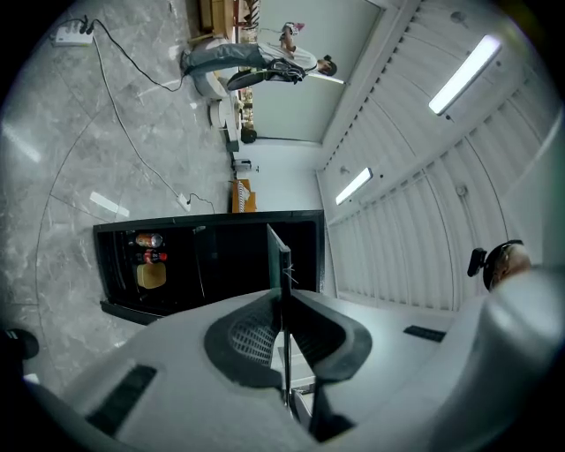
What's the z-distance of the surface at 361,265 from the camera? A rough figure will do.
8 feet
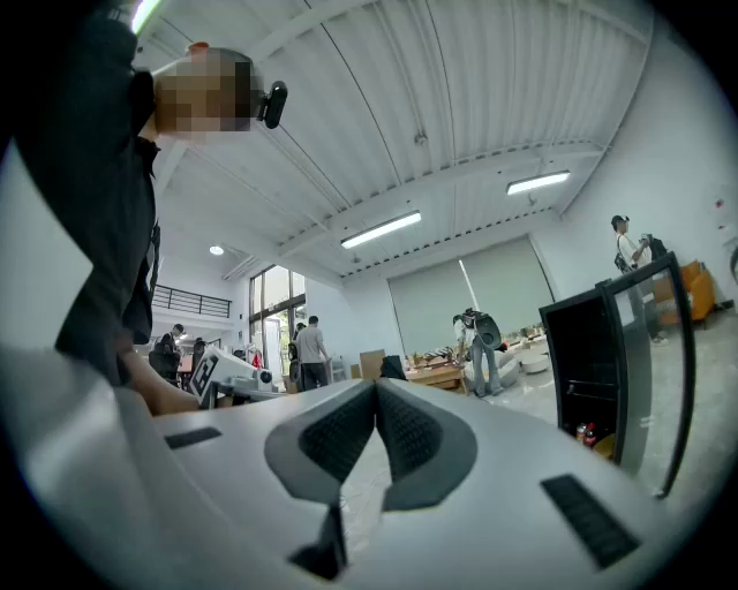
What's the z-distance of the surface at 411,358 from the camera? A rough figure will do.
12 feet
